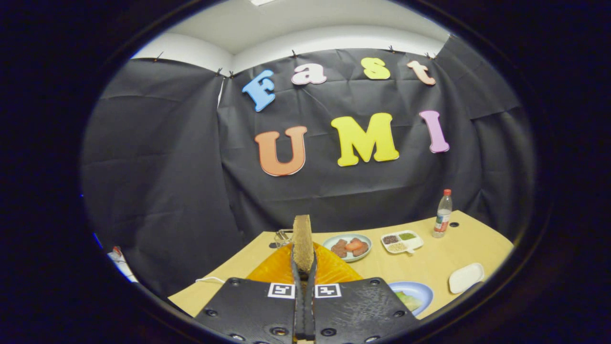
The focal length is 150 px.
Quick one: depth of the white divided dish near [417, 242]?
Roughly 42 centimeters from the viewpoint.
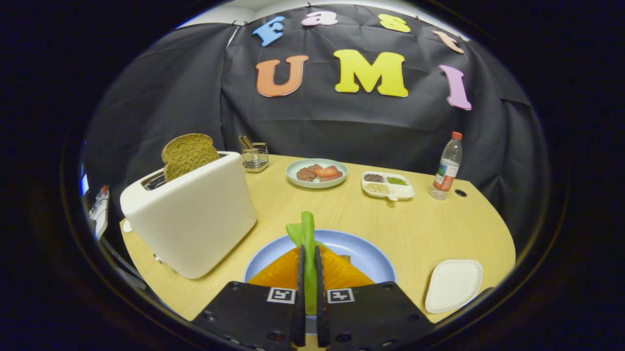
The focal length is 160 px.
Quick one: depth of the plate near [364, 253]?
Roughly 21 centimeters from the viewpoint.
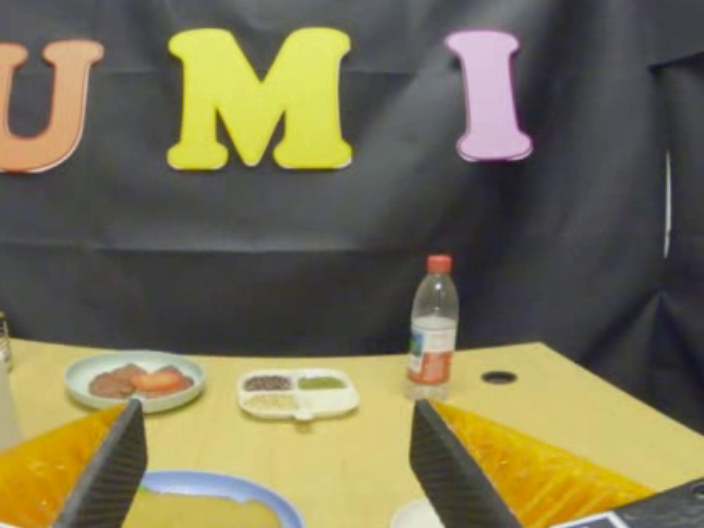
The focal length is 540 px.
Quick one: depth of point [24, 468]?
Roughly 10 centimeters from the viewpoint.
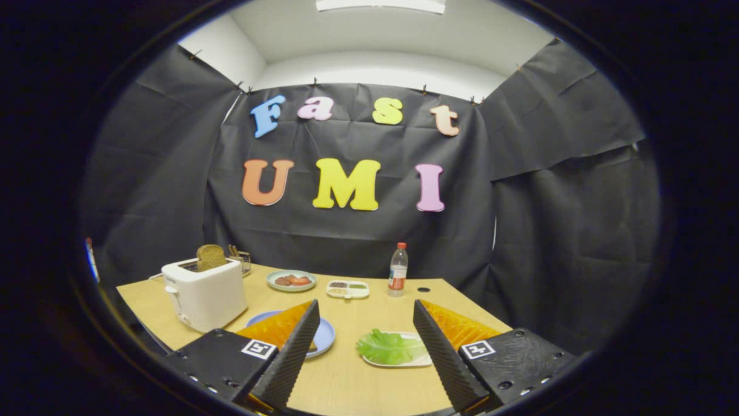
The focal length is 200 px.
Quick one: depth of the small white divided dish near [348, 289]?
Roughly 67 centimeters from the viewpoint.
